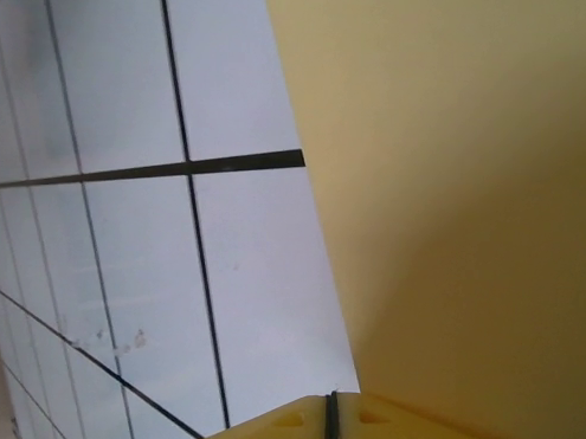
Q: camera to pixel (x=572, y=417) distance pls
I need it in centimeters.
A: From the lens, pixel (x=572, y=417) is about 6.0 centimeters away.
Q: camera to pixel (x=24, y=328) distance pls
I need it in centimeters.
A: From the lens, pixel (x=24, y=328) is about 40.7 centimeters away.
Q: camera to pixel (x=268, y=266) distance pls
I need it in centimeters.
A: From the lens, pixel (x=268, y=266) is about 12.2 centimeters away.
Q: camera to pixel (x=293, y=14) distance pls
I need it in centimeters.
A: From the lens, pixel (x=293, y=14) is about 8.9 centimeters away.
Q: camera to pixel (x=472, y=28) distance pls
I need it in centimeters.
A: From the lens, pixel (x=472, y=28) is about 6.3 centimeters away.
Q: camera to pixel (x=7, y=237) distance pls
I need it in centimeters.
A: From the lens, pixel (x=7, y=237) is about 38.0 centimeters away.
